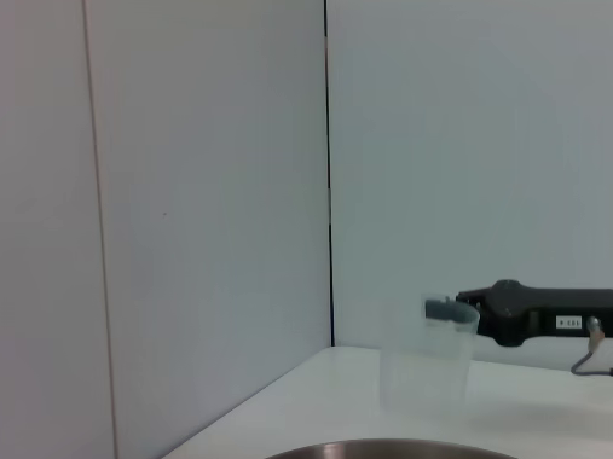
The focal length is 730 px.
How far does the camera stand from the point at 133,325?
0.605 metres

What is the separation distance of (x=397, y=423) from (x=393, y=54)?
42.7cm

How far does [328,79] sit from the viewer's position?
0.907 meters

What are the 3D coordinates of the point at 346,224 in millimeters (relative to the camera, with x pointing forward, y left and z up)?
(924, -50, 7)

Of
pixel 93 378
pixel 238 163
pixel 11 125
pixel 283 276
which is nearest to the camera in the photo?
pixel 11 125

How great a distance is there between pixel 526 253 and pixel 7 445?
0.576 metres

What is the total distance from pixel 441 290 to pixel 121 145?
1.482 ft

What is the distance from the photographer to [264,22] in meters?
0.773

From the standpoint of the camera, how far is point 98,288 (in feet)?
1.861

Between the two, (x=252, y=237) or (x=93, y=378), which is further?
(x=252, y=237)

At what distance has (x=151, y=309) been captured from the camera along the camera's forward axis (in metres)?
0.625

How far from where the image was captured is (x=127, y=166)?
1.943ft

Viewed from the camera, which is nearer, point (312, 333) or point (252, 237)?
point (252, 237)

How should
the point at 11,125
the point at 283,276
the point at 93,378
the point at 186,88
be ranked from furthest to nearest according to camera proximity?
the point at 283,276, the point at 186,88, the point at 93,378, the point at 11,125

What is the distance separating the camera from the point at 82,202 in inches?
21.65

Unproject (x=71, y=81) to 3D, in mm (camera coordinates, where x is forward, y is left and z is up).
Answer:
(537, 168, 106)

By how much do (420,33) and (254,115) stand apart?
231 millimetres

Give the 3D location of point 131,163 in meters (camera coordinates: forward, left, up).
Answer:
(0.597, 0.141, 0.053)

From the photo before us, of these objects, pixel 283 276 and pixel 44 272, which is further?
pixel 283 276

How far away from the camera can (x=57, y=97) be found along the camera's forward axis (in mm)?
526

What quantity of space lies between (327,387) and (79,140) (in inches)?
15.54

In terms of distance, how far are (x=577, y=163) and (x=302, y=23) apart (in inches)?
13.49

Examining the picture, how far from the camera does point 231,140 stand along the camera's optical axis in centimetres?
72.4
